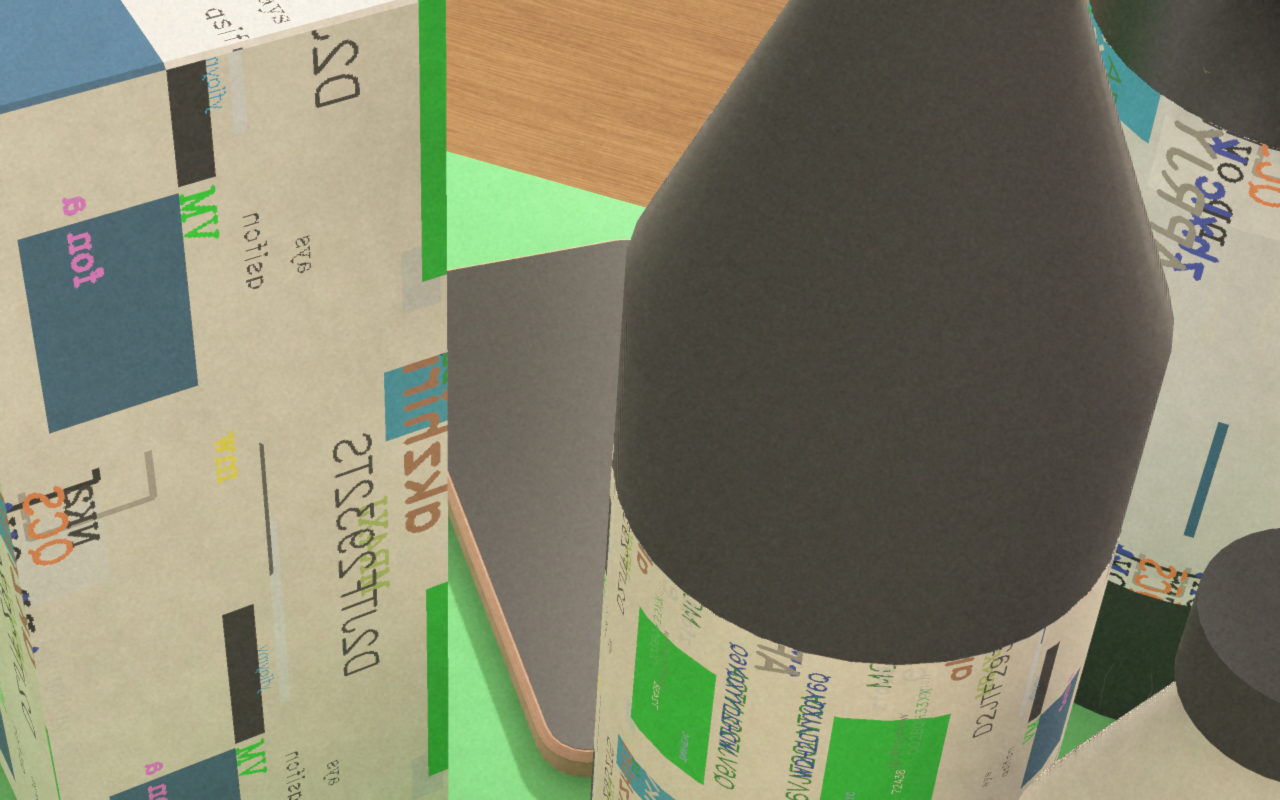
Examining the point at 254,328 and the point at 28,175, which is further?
the point at 254,328

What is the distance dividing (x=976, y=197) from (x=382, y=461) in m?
0.150

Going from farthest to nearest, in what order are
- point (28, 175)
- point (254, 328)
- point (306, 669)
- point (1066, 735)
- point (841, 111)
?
point (1066, 735) → point (306, 669) → point (254, 328) → point (28, 175) → point (841, 111)

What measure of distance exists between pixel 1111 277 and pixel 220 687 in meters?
0.193

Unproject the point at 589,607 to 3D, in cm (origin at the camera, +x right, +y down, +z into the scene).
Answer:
(-1.1, 4.5, 52.3)

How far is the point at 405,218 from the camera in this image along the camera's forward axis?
377mm

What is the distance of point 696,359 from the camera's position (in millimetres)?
313

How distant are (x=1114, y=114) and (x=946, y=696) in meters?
0.085

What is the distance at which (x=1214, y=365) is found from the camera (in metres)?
0.446

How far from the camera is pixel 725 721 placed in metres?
0.349

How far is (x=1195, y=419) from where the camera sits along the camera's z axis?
0.456 metres

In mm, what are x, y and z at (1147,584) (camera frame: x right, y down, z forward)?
(103, 37, 489)

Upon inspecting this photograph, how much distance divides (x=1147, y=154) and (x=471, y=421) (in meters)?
0.192

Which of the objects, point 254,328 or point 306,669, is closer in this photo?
point 254,328

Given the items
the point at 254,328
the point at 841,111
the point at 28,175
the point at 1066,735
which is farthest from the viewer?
the point at 1066,735

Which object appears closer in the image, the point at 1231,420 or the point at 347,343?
the point at 347,343

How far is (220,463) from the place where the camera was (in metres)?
0.391

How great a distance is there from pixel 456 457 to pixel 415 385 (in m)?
0.151

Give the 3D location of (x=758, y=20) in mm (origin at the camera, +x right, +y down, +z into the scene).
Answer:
(102, -325, 2064)

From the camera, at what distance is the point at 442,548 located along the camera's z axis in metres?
0.434

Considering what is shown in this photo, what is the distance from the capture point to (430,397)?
407mm

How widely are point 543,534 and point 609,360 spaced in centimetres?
5.9

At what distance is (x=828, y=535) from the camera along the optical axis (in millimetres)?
315
